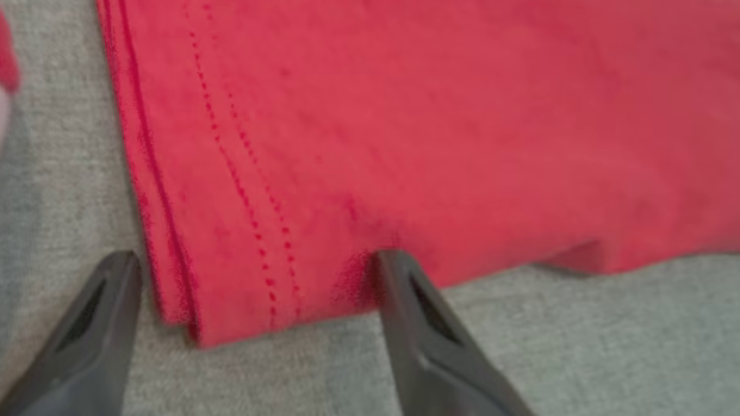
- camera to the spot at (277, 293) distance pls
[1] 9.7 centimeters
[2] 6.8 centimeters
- [1] 9.7 centimeters
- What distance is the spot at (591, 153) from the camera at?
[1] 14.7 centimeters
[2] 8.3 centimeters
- [1] 14.7 centimeters
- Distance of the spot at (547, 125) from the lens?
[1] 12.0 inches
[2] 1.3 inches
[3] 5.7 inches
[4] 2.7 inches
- [3] 5.7 inches
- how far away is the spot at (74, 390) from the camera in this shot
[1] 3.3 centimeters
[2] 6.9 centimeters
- [2] 6.9 centimeters
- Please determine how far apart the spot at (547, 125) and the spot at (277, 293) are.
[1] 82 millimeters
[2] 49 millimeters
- [1] 82 millimeters
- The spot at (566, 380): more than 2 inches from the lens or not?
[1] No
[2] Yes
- [2] Yes
